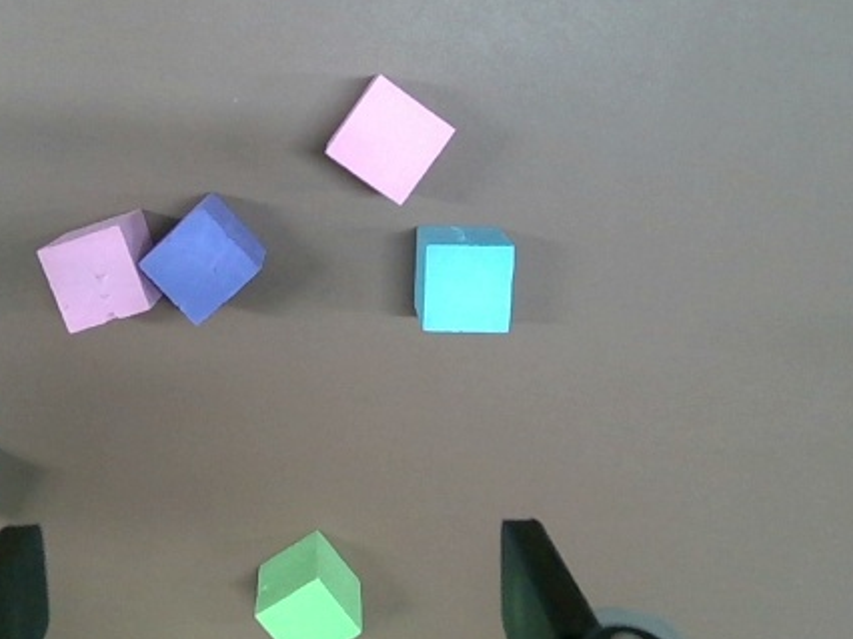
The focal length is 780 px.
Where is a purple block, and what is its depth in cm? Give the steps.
Location: (209, 257)
Opposite edges: (169, 297), (244, 222)
Apparent size = √((244 - 169)² + (297 - 222)²) = 106 px
Physical size ≈ 7.5 cm
Distance from the camera = focal length · physical size / apparent size = 780 · 7.5 / 106 = 55.2 cm
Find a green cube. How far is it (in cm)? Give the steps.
Location: (311, 591)
Opposite edges: (264, 627), (354, 573)
Apparent size = √((354 - 264)² + (627 - 573)²) = 105 px
Physical size ≈ 8.2 cm
Distance from the camera = focal length · physical size / apparent size = 780 · 8.2 / 105 = 60.9 cm
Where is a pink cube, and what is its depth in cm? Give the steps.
Location: (391, 137)
Opposite edges: (361, 179), (417, 101)
Apparent size = √((417 - 361)² + (179 - 101)²) = 96 px
Physical size ≈ 6.0 cm
Distance from the camera = focal length · physical size / apparent size = 780 · 6.0 / 96 = 48.8 cm
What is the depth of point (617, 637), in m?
0.107
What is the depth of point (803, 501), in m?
0.614
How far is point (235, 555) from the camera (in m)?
0.637
